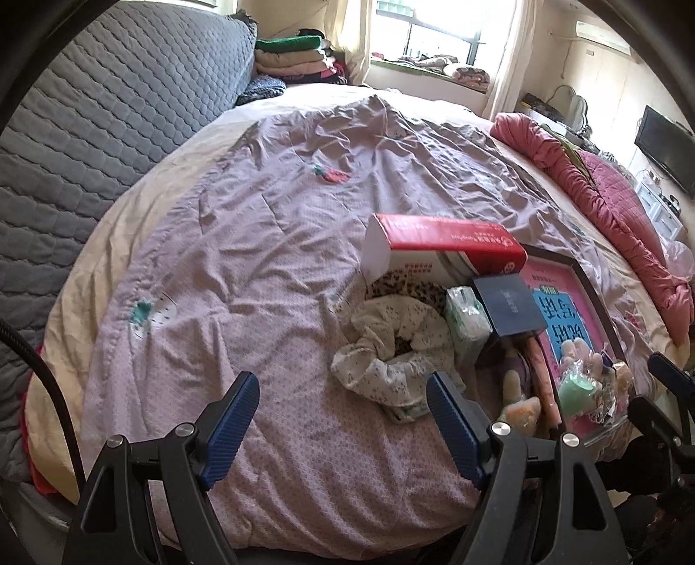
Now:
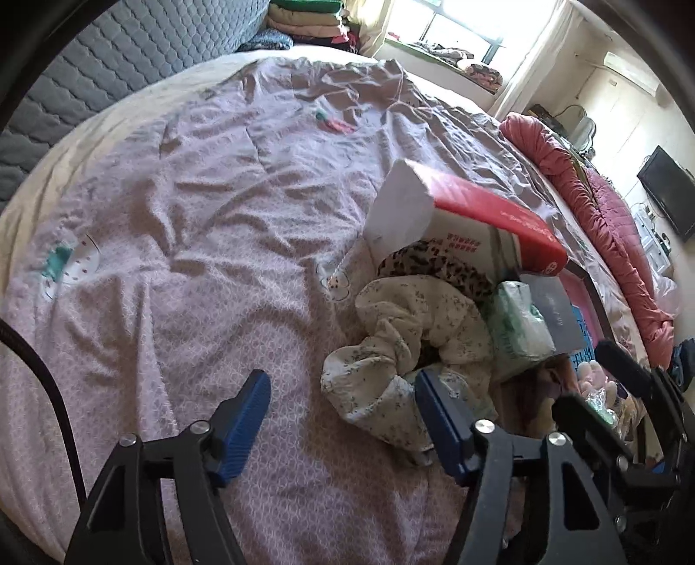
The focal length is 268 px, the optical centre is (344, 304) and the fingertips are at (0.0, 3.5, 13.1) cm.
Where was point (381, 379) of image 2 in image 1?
[367, 362]
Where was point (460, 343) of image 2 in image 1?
[424, 336]
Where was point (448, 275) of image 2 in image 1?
[409, 292]
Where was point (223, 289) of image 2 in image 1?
[268, 320]
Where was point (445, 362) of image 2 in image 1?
[414, 349]
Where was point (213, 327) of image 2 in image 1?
[265, 343]
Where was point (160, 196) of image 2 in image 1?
[211, 261]
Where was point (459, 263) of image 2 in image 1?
[417, 282]
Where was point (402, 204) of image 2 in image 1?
[376, 248]
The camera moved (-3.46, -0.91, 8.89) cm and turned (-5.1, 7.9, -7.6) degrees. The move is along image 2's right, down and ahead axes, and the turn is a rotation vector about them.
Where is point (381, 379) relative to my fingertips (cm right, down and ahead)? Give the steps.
Same point in image 1: (367, 362)
Lens distortion: small
With the camera's turn undone = (367, 362) rotated by (5.1, -7.9, 7.6) degrees = (324, 337)
Shift in x = 324 - 381 = -57 px
Pixels from centre = 324 - 344 = -20 px
Depth = (focal length · move right - pixels from centre · move ahead) / shift = (268 · (-3.46) - (-20) · 8.89) / (-57) = (-927.28 - (-177.8)) / (-57) = -749.48 / (-57) = 13.1 cm
Right of the camera = (x - centre x) · depth / focal length = (381 - 344) · 13.1 / 268 = 1.8 cm
Down from the camera = (y - centre y) · depth / focal length = (379 - 304) · 13.1 / 268 = 3.7 cm
From the fingertips = (right, down, depth) - fingertips = (1.8, 3.7, 13.1) - (0.0, 3.5, 13.1) = (1.8, 0.2, 0.0) cm
If I closed now, would that point be between the fingertips? yes
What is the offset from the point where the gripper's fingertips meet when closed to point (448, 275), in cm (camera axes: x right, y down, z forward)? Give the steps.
Same point in image 1: (409, 292)
Lens distortion: small
With the camera's turn undone = (409, 292) rotated by (5.1, -7.9, 7.6) degrees = (374, 275)
Shift in x = 374 - 448 = -74 px
Pixels from centre = 374 - 344 = 30 px
Depth = (focal length · move right - pixels from centre · move ahead) / shift = (268 · (-3.46) - 30 · 8.89) / (-74) = (-927.28 - 266.7) / (-74) = -1193.98 / (-74) = 16.1 cm
Right of the camera ≈ 6.6 cm
Down from the camera ≈ -1.8 cm
From the fingertips = (right, down, depth) - fingertips = (6.6, -1.8, 16.1) - (0.0, 3.5, 13.1) = (6.6, -5.3, 3.0) cm
If I closed now, would that point be between the fingertips? no
